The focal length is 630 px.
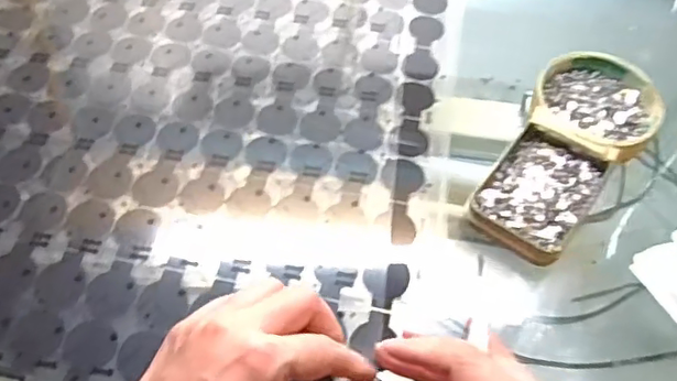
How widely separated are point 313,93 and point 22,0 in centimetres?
24.6

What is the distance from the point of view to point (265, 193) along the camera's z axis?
1.282ft

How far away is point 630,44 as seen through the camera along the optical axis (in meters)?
0.829

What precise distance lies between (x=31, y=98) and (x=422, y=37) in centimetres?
28.4

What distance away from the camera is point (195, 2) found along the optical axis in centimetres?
49.3

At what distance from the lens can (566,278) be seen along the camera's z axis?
1.842 feet

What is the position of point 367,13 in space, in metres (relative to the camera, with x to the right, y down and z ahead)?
(0.022, -0.138, 0.493)

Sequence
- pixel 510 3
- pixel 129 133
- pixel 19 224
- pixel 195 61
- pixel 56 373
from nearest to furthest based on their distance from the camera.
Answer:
pixel 56 373 → pixel 19 224 → pixel 129 133 → pixel 195 61 → pixel 510 3

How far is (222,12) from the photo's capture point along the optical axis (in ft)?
1.604

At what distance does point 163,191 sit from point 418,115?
0.178 m

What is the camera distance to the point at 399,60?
0.467 m

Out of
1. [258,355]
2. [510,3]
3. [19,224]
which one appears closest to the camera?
[258,355]

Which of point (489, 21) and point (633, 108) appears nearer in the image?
point (633, 108)

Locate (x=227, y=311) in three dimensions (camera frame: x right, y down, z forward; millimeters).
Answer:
(-51, 55, 286)

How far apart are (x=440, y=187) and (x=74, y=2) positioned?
0.319 m

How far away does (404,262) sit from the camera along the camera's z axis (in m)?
0.368

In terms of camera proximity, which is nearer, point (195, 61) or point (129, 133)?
point (129, 133)

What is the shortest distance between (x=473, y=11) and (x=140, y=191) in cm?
61.4

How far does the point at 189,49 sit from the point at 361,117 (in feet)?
0.459

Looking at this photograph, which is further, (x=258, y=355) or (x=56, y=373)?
(x=56, y=373)

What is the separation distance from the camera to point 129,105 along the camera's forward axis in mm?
428

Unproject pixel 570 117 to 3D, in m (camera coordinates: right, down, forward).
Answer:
(0.158, -0.050, 0.431)

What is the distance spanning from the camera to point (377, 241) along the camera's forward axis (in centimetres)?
37.2
